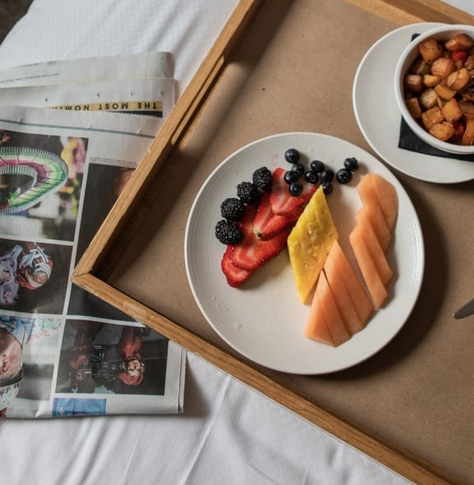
Q: Longest visible extent of the pineapple slice located at column 311, row 244?
A: 116mm end to end.
Q: How about the cantaloupe slice located at column 342, row 290, does it exceed 68mm across?
A: no
Q: If you measured the cantaloupe slice located at column 342, row 290 with a tape, what would you get along its longest side?
A: 90mm.
Q: The white ceramic plate located at column 272, row 284 — how wide is it in reality?
A: Around 242mm across.
Q: In this picture, how far from the camera is the white ceramic plate located at column 272, row 284?
A: 806mm.
